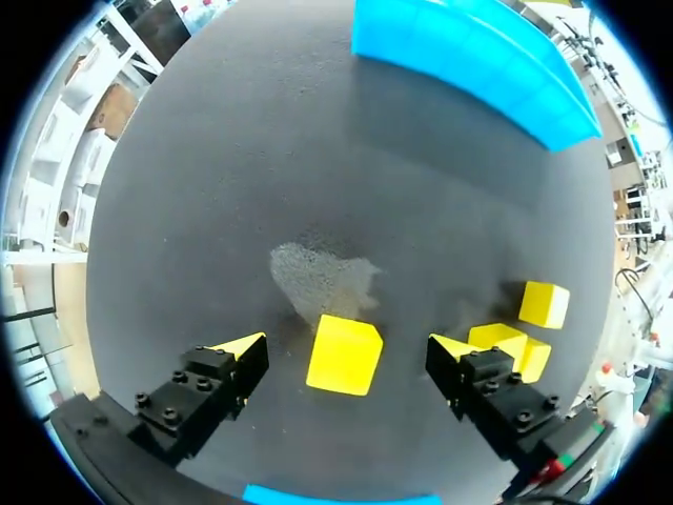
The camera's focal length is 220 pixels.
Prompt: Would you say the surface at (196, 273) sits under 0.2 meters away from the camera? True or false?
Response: true

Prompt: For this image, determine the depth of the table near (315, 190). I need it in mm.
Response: 121 millimeters or so.

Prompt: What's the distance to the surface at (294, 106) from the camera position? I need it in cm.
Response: 12.1 centimeters from the camera.

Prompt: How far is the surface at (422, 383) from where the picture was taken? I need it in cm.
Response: 12.5 centimeters.

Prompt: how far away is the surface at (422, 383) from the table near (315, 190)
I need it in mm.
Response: ~140 millimeters

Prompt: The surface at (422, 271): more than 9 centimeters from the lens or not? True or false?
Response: true

